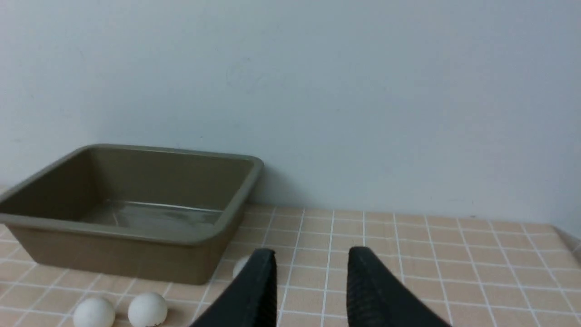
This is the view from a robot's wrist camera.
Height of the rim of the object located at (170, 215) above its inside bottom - 9.0 centimeters
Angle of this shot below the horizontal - 26°
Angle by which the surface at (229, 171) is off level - 80°
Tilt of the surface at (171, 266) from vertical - 13°
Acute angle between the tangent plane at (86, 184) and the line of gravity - 13°
